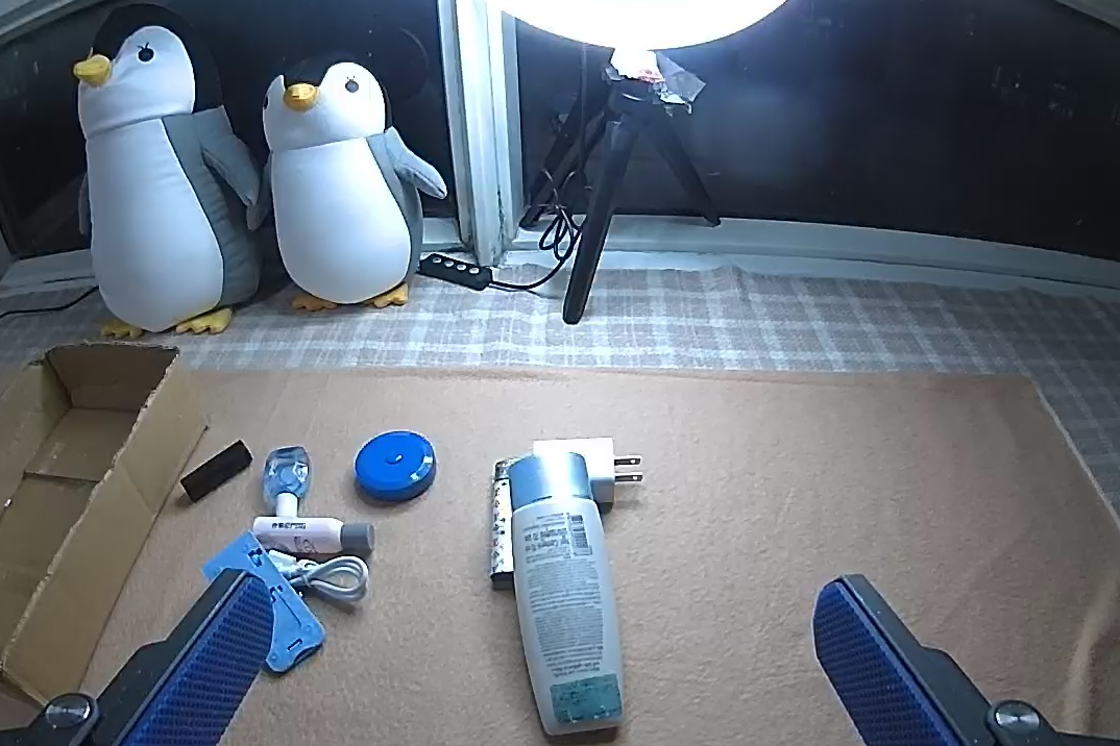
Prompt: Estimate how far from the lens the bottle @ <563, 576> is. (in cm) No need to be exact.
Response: 30 centimeters

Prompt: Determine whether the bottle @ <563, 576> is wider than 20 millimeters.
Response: yes

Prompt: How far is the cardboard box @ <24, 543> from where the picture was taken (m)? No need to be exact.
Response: 0.34 meters

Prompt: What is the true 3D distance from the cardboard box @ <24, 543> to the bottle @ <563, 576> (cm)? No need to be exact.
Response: 38 centimeters

